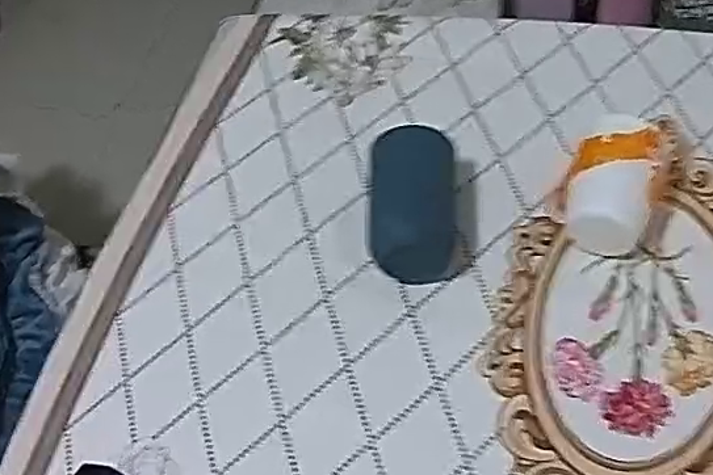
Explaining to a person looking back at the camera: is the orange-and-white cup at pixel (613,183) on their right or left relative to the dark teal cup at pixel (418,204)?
left
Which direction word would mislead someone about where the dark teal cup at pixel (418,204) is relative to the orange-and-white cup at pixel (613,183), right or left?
right
